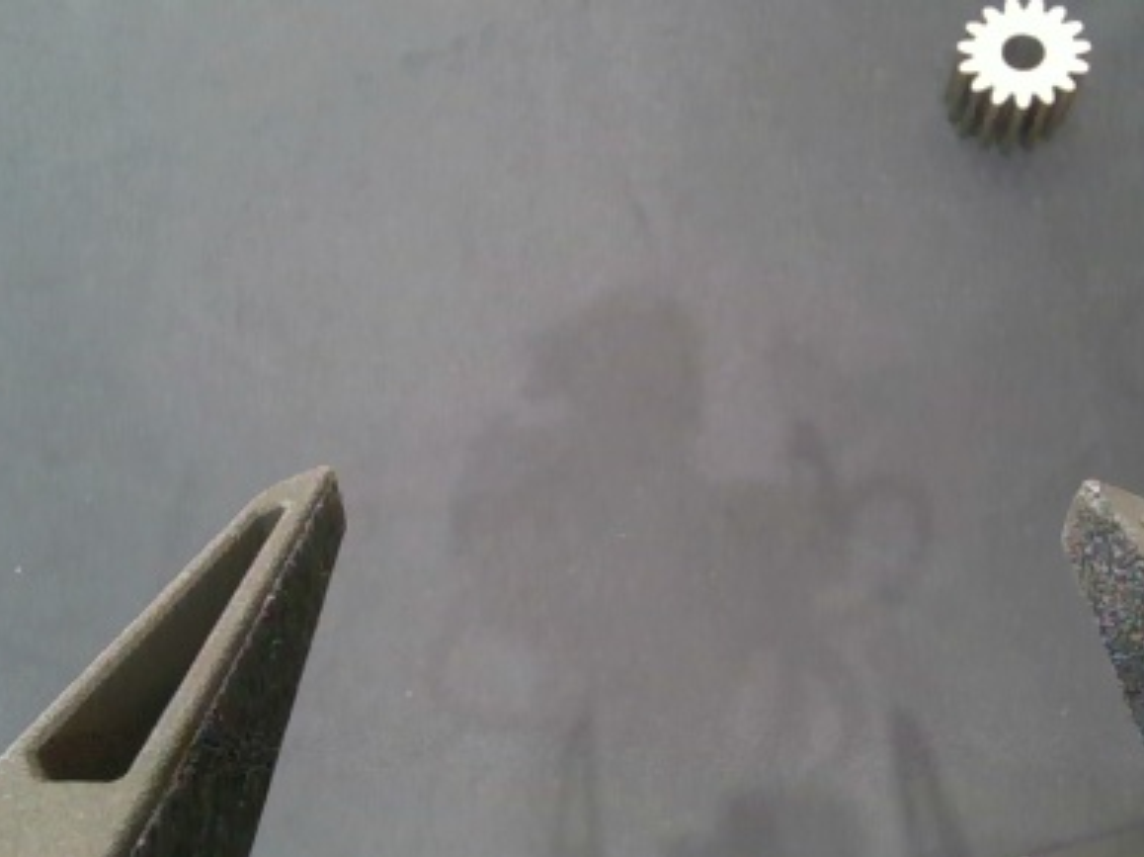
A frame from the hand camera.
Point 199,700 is 0.242m above the table.
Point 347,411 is 0.000m above the table.
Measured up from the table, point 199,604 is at 0.232m.
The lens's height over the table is 0.321m.
